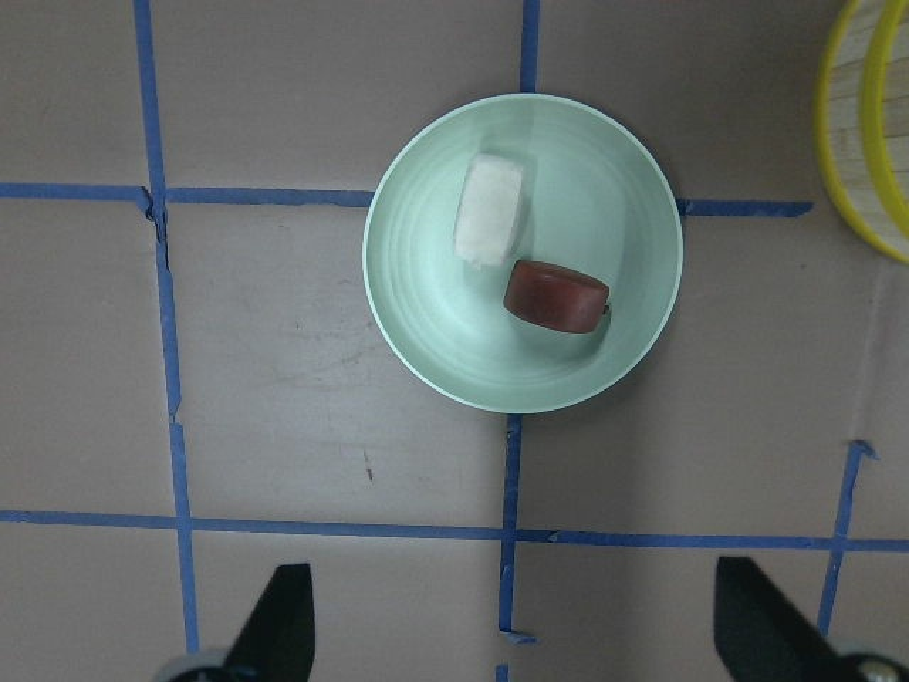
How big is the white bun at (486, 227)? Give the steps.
Actual span ~ 6.6 cm
Edges: (479, 267), (500, 157)
Span in the image = sqrt((500 - 479)**2 + (267 - 157)**2) = 112 px
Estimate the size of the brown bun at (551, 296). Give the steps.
Actual span ~ 6.3 cm
Edges: (509, 284), (606, 313)
Span in the image = sqrt((606 - 509)**2 + (313 - 284)**2) = 101 px
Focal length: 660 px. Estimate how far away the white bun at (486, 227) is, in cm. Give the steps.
Distance = focal length * actual span / span in the image = 660 * 6.6 / 112 = 38.9 cm
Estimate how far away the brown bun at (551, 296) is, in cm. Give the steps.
Distance = focal length * actual span / span in the image = 660 * 6.3 / 101 = 41.2 cm
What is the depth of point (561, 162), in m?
0.417
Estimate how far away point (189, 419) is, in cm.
46.9
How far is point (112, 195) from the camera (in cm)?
43.3
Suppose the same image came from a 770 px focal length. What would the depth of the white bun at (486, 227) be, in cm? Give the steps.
Distance = focal length * actual span / span in the image = 770 * 6.6 / 112 = 45.4 cm
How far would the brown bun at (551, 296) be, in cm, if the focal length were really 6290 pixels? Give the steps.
Distance = focal length * actual span / span in the image = 6290 * 6.3 / 101 = 392.3 cm
